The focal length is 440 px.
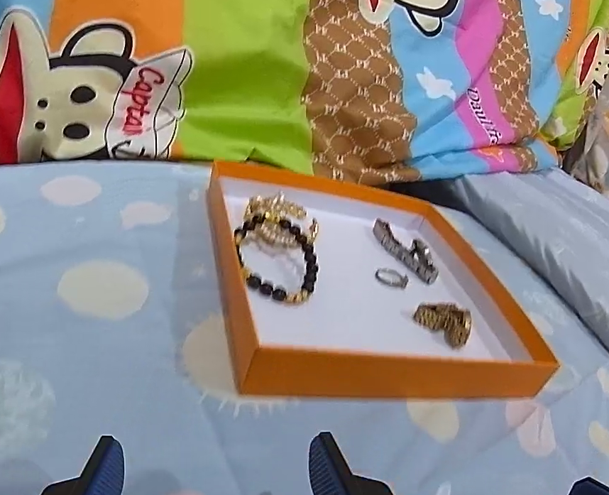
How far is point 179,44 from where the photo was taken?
0.390 metres

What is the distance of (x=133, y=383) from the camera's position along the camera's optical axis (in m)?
0.170

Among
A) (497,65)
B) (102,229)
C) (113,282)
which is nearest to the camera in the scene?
(113,282)

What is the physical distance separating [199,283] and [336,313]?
8.3 centimetres

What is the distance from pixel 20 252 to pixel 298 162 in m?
0.305

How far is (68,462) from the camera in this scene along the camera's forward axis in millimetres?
128

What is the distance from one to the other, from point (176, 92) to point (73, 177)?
0.154 meters

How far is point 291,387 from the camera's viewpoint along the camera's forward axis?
0.187 m

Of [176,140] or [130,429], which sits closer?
[130,429]

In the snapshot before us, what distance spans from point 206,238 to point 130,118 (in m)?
0.194

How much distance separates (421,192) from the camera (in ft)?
1.807

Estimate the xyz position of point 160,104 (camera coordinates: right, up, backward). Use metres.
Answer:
(-0.136, 0.149, -0.409)

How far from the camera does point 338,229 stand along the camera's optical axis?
1.177 ft

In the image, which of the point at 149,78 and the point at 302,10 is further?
the point at 302,10

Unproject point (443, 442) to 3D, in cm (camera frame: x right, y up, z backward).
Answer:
(7.4, -9.3, -19.8)

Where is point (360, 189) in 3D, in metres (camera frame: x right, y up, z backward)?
(0.050, 0.052, -0.382)

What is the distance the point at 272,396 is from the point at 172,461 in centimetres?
5.7

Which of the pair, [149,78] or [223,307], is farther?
[149,78]

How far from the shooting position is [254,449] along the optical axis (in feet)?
0.533

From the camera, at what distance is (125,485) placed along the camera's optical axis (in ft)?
0.427

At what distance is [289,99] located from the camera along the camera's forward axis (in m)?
0.469

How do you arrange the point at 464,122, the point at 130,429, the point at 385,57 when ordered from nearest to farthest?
1. the point at 130,429
2. the point at 385,57
3. the point at 464,122

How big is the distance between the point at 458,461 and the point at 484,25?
0.706 m
